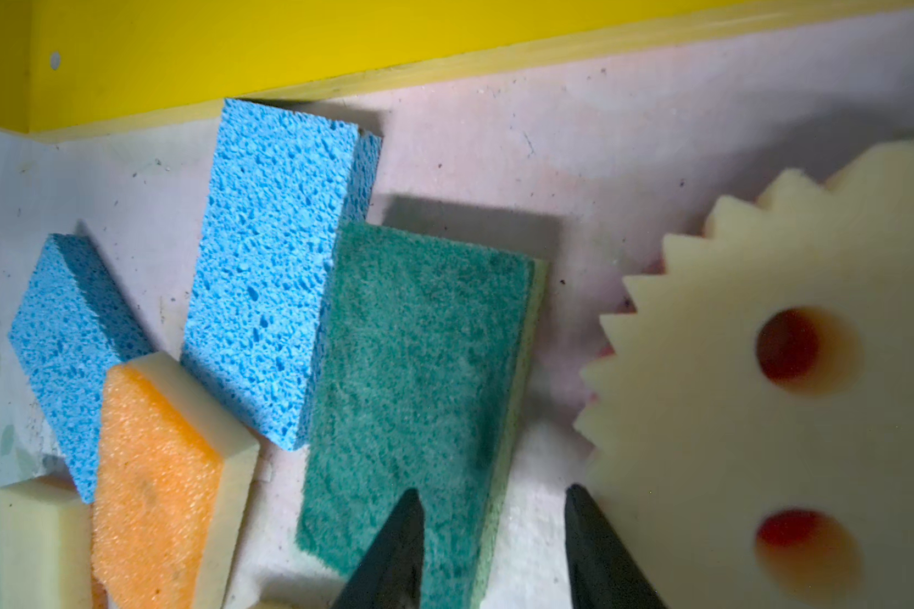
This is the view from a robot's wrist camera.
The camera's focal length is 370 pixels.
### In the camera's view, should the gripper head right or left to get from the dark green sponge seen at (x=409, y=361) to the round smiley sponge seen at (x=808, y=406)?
right

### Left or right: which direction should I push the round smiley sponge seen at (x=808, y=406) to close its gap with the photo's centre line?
left

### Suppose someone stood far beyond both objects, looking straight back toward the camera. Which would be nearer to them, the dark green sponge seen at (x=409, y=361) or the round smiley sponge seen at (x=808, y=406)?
the dark green sponge

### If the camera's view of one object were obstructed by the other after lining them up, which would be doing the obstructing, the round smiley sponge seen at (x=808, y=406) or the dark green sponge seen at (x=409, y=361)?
the round smiley sponge

